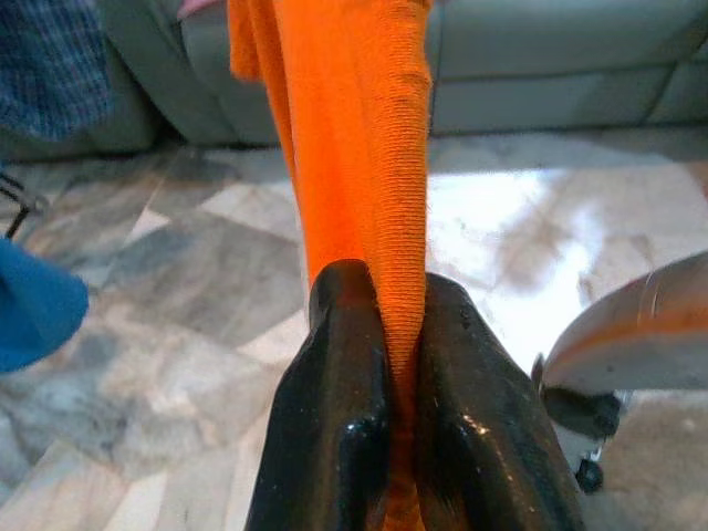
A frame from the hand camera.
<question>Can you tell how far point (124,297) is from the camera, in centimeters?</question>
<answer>approx. 105 centimeters</answer>
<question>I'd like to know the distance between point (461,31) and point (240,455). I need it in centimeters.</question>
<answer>approx. 95 centimeters</answer>
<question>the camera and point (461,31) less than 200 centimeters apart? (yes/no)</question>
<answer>yes</answer>
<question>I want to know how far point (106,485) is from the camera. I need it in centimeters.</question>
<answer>approx. 83 centimeters</answer>
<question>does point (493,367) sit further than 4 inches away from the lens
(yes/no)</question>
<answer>no</answer>
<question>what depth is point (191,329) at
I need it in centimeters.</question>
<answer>approx. 98 centimeters</answer>
